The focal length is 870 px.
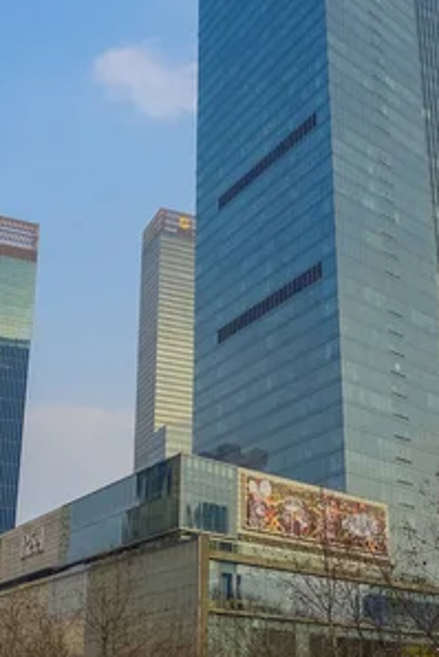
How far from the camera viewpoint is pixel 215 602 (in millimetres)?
75952

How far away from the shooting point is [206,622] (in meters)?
74.5

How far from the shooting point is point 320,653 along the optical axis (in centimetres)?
6043

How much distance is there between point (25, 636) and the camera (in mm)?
65697

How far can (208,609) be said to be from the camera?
2962 inches

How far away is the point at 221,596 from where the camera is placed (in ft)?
251
